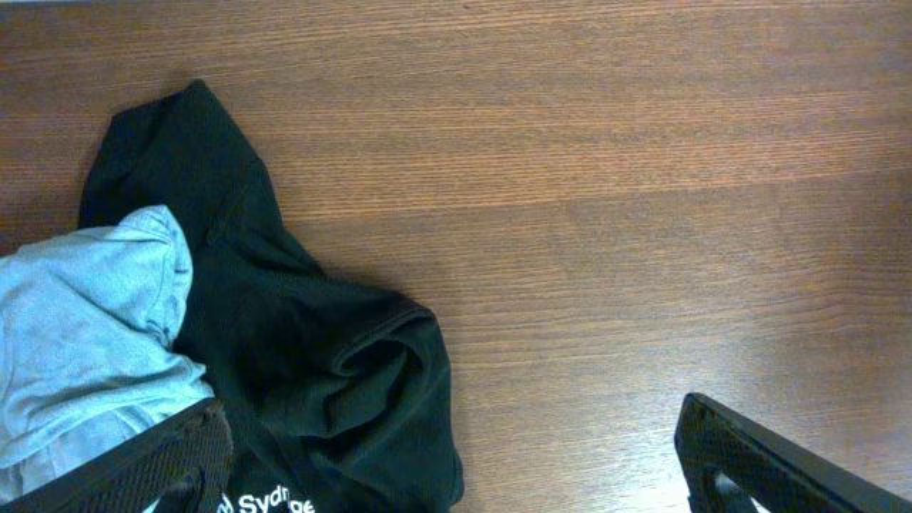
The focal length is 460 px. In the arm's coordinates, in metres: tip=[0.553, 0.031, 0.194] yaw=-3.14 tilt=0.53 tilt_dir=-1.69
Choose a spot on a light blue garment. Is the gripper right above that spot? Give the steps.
Light blue garment: at (96, 382)
Going straight down, the gripper lands at: (433, 336)
Error right in the picture: about -0.174 m
Error up in the picture: about -0.024 m
Picture right, in the arm's axes = (cos(yaw), sin(yaw)) = (cos(-3.14), sin(-3.14)) = (-1.000, -0.002)
Picture up, in the arm's axes = (-sin(yaw), cos(yaw)) = (0.002, -1.000)
Move = error right * picture right + error up * picture up = -0.174 * (-1.000, -0.002) + (-0.024) * (0.002, -1.000) = (0.174, 0.024) m
New position = tip + move = (0.553, 0.031) + (0.174, 0.024) = (0.727, 0.055) m
Length of the move = sqrt(0.174^2 + 0.024^2) = 0.176 m
Lined up (within 0.02 m)? 0.176 >= 0.02, so no
